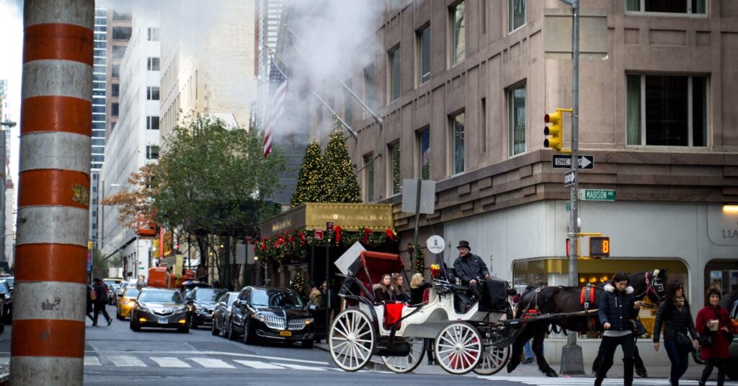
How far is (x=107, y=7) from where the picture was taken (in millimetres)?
5477

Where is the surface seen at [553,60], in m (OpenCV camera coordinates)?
(4.07, -2.91, 23.95)

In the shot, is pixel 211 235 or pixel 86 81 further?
pixel 211 235

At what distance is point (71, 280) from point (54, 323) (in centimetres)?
17

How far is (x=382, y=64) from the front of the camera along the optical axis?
37.1m

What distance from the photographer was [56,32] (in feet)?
13.6

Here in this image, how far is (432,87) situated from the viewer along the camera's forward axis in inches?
1255

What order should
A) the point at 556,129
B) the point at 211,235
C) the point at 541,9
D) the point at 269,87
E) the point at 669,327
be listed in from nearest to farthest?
the point at 669,327, the point at 556,129, the point at 541,9, the point at 269,87, the point at 211,235

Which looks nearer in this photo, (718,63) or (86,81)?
(86,81)

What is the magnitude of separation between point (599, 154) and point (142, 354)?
10921 millimetres

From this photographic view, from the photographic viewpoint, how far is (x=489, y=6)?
91.1 ft

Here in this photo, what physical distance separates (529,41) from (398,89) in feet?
36.8

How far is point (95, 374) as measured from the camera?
704 inches

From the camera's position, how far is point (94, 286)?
37.0 metres

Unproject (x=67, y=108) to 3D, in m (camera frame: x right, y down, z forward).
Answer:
(-1.13, -0.32, 4.07)

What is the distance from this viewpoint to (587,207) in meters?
24.2

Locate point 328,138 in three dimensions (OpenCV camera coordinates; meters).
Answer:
(-1.68, -2.22, 44.72)

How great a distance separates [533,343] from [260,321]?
12875mm

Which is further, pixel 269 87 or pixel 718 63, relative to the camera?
pixel 269 87

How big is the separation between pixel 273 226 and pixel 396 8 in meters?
11.1

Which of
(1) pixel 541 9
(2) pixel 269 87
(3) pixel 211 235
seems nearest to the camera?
(1) pixel 541 9

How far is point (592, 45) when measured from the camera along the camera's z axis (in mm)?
22562

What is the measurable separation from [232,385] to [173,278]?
172 feet
